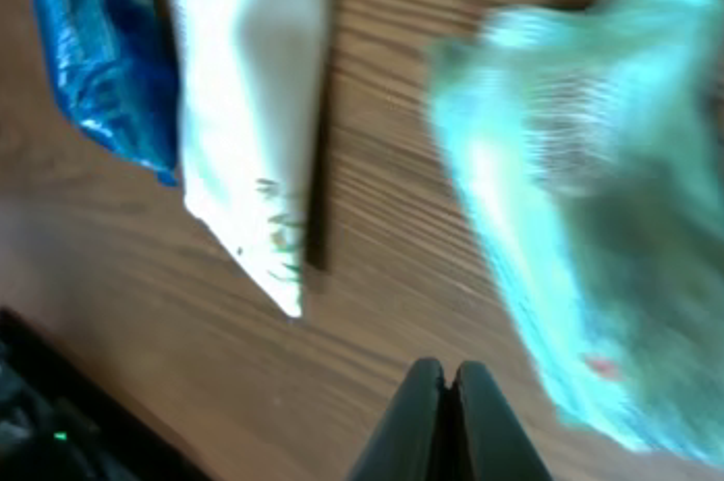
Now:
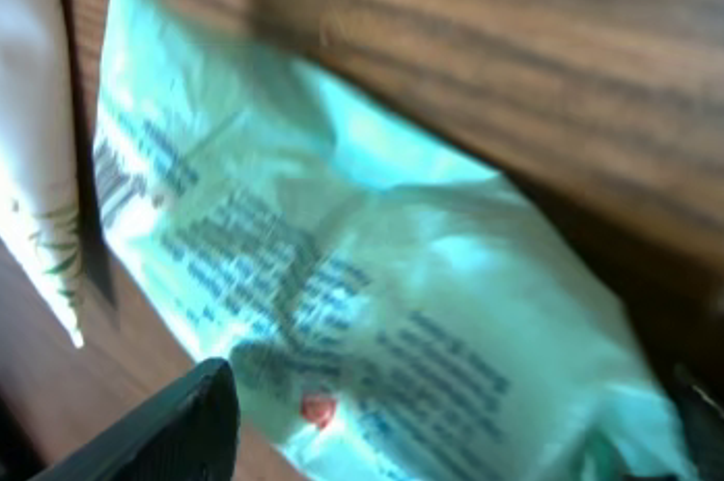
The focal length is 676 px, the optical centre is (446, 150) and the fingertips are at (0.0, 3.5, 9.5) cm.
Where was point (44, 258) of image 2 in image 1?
[285, 236]
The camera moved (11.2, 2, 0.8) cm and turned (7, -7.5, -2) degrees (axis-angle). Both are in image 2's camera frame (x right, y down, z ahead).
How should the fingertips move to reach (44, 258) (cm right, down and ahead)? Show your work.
In image 1: (285, 236)
Lens distortion: small
Corrected for the turn = (285, 236) rotated by (-7, 7.5, 2) degrees = (369, 315)
Parallax in x = 369 - 44 = 325 px
Pixels from centre = 369 - 446 = -77 px
Depth = (focal length * move right - pixels from centre * move ahead) / parallax = (676 * 11.2 - (-77) * 0.8) / 325 = (7571.2 - (-61.6)) / 325 = 7632.8 / 325 = 23.5 cm
Right of the camera = (x - centre x) * depth / focal length = (44 - 446) * 23.5 / 676 = -14.0 cm
Down from the camera = (y - centre y) * depth / focal length = (258 - 150) * 23.5 / 676 = 3.8 cm
From the fingertips = (right, down, depth) - fingertips = (-14.0, 3.8, 23.5) - (0.0, 3.5, 9.5) = (-14.0, 0.3, 14.0) cm
Between the fingers? no
